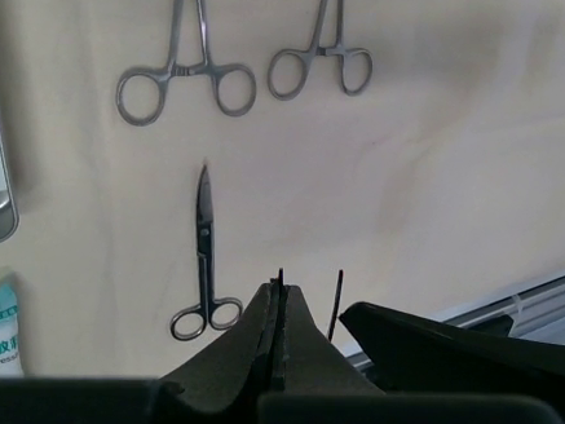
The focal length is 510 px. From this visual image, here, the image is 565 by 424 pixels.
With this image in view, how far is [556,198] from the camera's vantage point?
48.8 centimetres

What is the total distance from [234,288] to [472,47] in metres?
0.232

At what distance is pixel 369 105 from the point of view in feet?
1.069

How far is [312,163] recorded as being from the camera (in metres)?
0.329

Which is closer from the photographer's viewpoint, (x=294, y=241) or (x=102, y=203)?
(x=102, y=203)

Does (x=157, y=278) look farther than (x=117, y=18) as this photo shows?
Yes

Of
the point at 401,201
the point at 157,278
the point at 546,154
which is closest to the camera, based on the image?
the point at 157,278

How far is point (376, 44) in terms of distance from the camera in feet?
1.003

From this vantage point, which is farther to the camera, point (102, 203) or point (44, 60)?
point (102, 203)

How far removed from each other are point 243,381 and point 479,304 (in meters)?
0.506

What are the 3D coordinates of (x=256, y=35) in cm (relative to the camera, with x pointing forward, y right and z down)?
(27.0, -1.3, -9.2)

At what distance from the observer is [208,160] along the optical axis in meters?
0.294

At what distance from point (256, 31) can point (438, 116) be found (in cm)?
15.7

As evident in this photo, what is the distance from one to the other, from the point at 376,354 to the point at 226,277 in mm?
190

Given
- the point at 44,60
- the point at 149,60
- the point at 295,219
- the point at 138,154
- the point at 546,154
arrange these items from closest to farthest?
the point at 44,60
the point at 149,60
the point at 138,154
the point at 295,219
the point at 546,154

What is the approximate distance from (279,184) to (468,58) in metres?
0.156

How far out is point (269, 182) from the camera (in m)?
0.322

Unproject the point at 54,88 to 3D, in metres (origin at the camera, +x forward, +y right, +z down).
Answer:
(0.239, -0.105, -0.057)

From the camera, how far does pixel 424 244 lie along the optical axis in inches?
16.84

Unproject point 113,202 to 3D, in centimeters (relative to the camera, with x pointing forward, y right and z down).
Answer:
(28.0, -9.2, -0.5)

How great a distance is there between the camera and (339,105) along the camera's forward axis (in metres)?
0.316

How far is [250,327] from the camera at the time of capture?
0.105 m

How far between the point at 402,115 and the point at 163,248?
180mm
